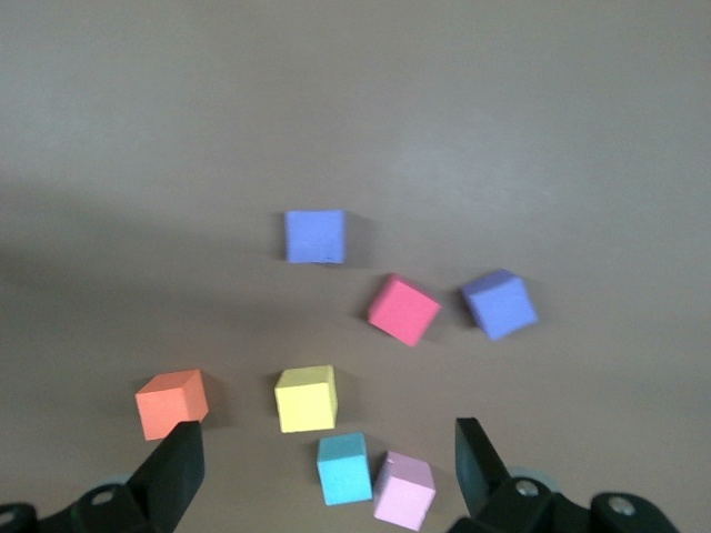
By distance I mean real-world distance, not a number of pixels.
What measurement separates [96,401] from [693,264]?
2.659 feet

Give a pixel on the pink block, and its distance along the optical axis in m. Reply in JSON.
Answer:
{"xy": [402, 491], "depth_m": 0.536}

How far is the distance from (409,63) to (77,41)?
0.401m

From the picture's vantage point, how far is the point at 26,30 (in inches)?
20.15

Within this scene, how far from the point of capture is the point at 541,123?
0.519m

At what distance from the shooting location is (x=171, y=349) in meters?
0.572

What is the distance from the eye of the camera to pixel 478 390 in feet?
1.880

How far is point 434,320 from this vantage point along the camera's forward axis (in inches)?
22.07

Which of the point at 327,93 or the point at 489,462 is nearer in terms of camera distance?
the point at 489,462

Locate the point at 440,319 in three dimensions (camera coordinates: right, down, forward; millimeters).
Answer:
(107, 66, 560)

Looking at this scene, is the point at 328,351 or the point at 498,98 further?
the point at 328,351

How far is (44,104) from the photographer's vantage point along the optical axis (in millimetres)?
525

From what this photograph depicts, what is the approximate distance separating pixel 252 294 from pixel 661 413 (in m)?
0.569

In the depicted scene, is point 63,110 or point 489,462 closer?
point 489,462

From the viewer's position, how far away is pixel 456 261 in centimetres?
54.8

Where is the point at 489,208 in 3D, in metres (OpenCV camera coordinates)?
(0.163, -0.075, 0.536)

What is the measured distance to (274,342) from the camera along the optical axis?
22.40 inches

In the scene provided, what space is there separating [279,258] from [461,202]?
240mm
